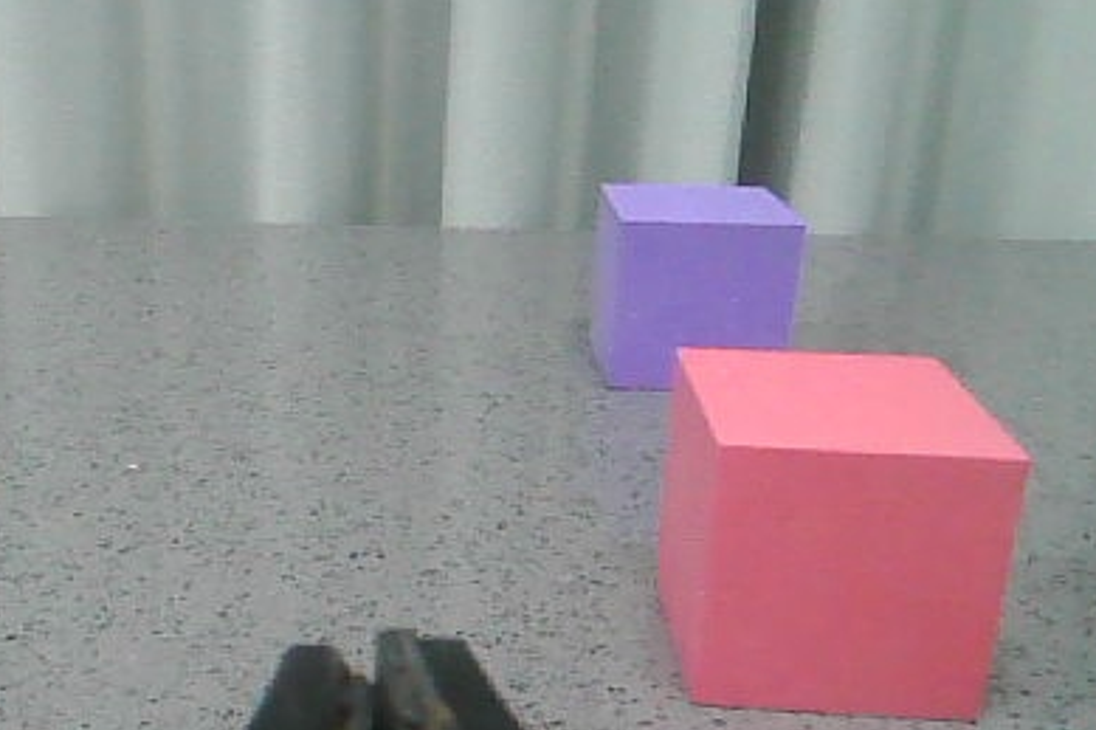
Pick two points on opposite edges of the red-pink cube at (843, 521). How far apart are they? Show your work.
Actual span ≈ 8.0 cm
Endpoints: (831, 712), (854, 355)
Span in the image = sqrt((854 - 831)^2 + (712 - 355)^2) = 358 px
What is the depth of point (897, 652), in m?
0.283
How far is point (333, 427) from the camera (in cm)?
43.5
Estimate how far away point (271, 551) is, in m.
0.354
